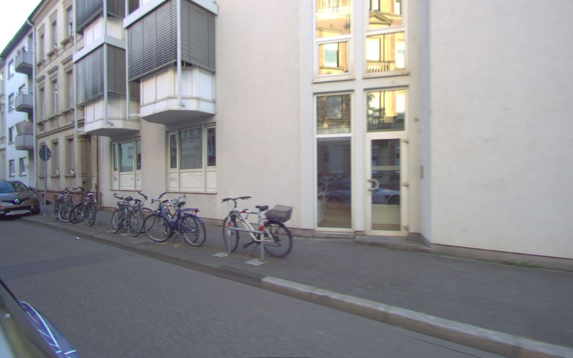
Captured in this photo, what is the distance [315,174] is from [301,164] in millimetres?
416

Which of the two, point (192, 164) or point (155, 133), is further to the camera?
point (155, 133)

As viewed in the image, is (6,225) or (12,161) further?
(12,161)

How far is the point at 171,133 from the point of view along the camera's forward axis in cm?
1058

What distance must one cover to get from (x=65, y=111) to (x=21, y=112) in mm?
7811

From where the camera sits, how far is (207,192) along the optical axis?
9.32 m

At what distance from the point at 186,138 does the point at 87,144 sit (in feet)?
28.8

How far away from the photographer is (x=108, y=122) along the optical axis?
10.9 meters

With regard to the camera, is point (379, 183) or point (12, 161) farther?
point (12, 161)

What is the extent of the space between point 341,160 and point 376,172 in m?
5.11

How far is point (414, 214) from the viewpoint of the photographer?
6.46 m

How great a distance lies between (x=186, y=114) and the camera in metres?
9.05

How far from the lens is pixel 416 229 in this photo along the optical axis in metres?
6.41

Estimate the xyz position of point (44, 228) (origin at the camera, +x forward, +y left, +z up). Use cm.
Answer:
(1033, 823, -170)

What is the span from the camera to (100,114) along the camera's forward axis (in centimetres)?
1131

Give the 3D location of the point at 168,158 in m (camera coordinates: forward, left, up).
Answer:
(10.69, 4.09, 0.69)

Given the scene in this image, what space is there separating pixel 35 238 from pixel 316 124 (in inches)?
323

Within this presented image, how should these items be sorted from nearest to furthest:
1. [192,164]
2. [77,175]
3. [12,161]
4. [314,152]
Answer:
[314,152] < [192,164] < [77,175] < [12,161]

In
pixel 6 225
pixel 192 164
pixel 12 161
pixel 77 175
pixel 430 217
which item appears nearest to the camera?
pixel 430 217

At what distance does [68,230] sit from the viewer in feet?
30.1

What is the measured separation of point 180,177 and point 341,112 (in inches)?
229

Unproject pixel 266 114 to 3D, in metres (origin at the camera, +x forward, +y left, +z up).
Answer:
(7.76, 0.42, 1.61)

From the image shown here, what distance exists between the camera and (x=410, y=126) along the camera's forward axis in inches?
304
